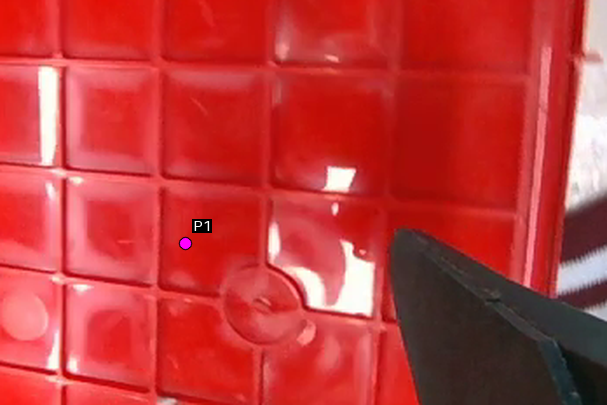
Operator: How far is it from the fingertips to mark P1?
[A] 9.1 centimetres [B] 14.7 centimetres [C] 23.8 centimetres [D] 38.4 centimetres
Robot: A
